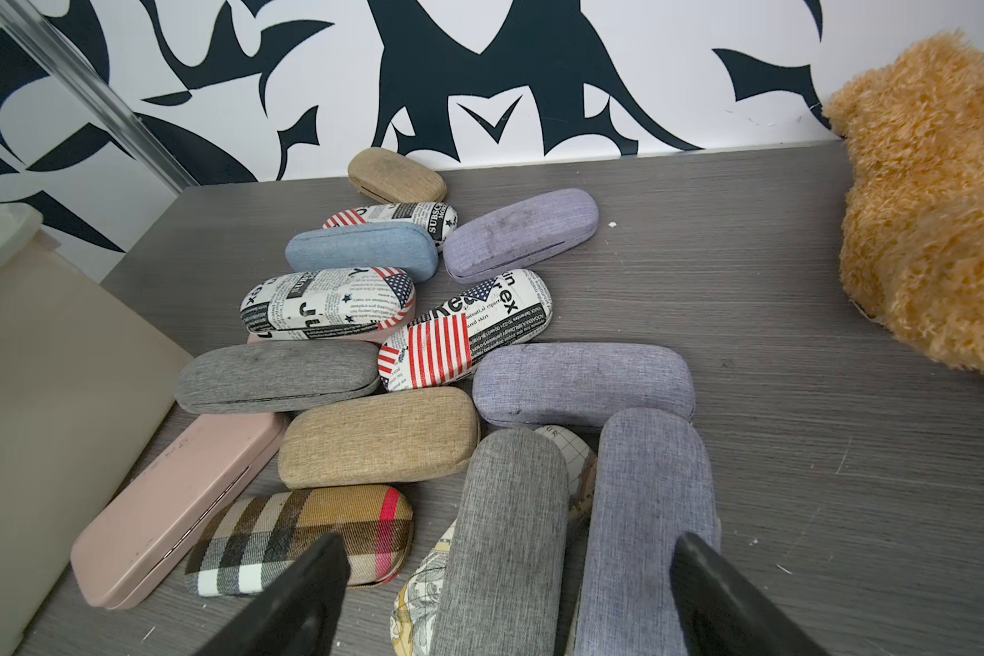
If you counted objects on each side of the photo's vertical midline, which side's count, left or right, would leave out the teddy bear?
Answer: left
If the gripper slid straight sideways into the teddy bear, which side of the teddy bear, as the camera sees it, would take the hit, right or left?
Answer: left
